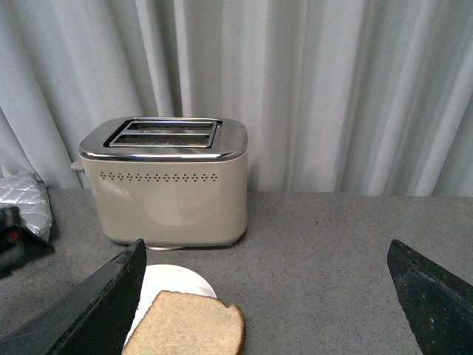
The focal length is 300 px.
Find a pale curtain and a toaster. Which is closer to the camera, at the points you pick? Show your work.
Pale curtain: pixel (332, 89), depth ≈ 54.8 cm
Toaster: pixel (166, 186), depth ≈ 42.4 cm
Compare the depths: 42.4 < 54.8
Closer to the camera: toaster
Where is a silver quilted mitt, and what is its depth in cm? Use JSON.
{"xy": [26, 203], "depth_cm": 56.0}
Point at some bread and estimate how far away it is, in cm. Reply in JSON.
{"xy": [188, 325], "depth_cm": 35.6}
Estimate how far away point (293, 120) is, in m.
0.618
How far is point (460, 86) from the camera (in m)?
0.526
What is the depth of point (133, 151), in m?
0.410
